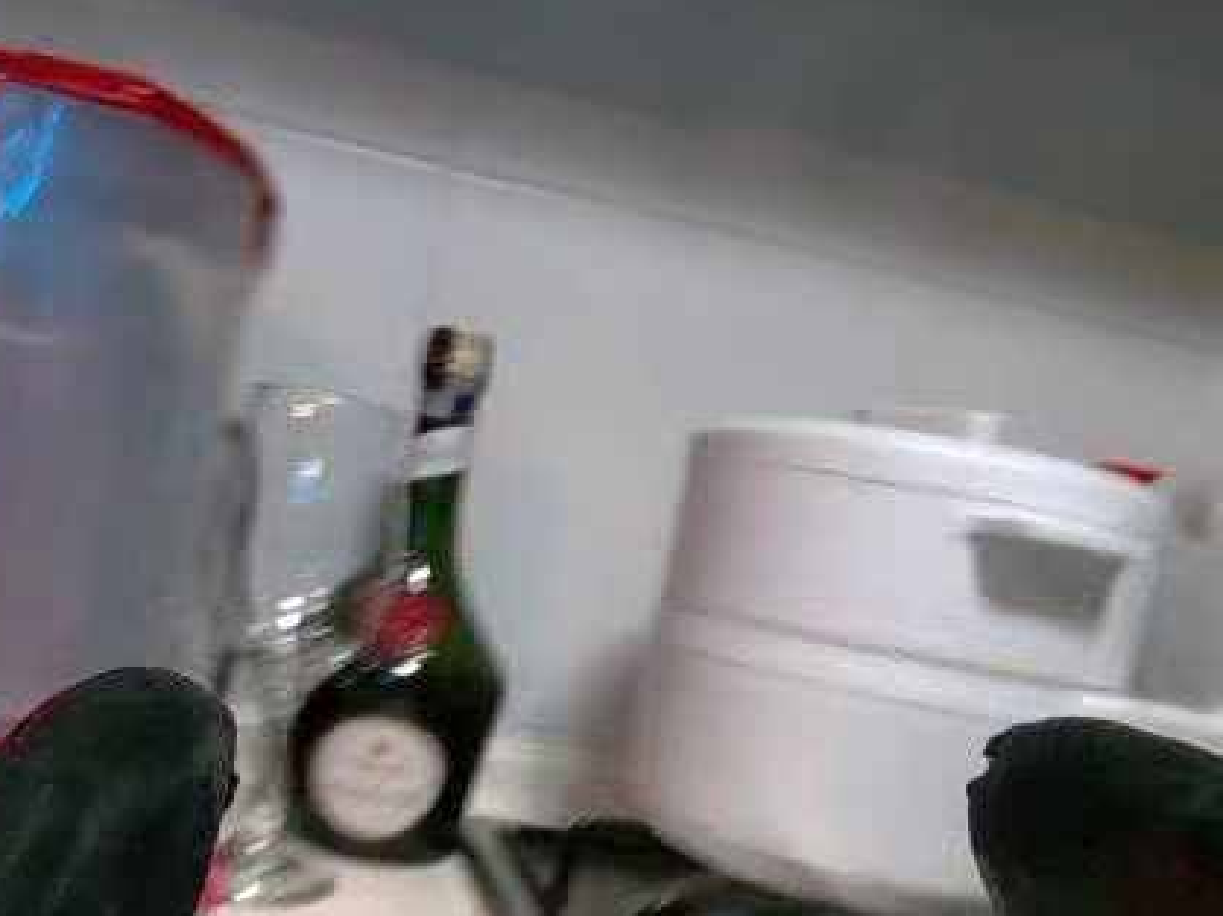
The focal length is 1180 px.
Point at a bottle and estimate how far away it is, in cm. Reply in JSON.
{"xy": [387, 738], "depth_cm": 52.0}
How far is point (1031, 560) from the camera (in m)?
0.408
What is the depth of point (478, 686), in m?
0.543
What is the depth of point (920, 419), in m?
0.488
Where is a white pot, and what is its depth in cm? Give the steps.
Location: (940, 548)
Opposite edges: (684, 502), (1150, 586)
Span in pixels = sqrt((1150 - 684)^2 + (586 - 502)^2) = 474 px
Real span: about 17.5 cm
Distance from the camera = focal length * real span / span in pixels = 1180 * 17.5 / 474 = 43.6 cm
